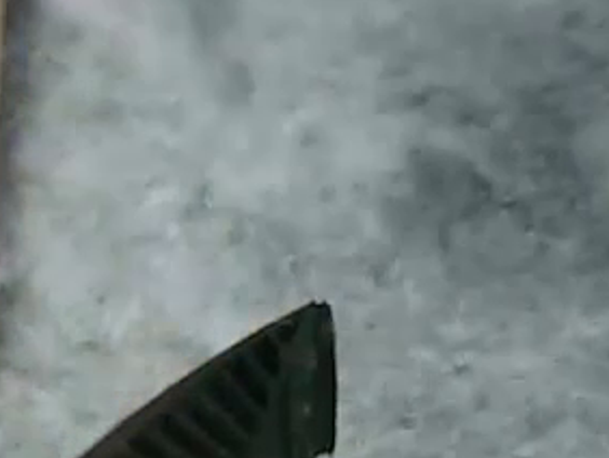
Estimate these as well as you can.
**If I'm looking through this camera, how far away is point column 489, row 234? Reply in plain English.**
About 14.3 cm.

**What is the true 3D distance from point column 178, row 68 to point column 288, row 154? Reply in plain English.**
approx 2.0 cm

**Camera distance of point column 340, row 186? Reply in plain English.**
That's 14.3 cm.

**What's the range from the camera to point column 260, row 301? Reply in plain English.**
Somewhere near 14.9 cm.

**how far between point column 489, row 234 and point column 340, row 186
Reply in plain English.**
approx 2.3 cm

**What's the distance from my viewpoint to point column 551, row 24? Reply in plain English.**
It's 13.5 cm away.

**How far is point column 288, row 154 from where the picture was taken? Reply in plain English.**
It's about 14.3 cm away.

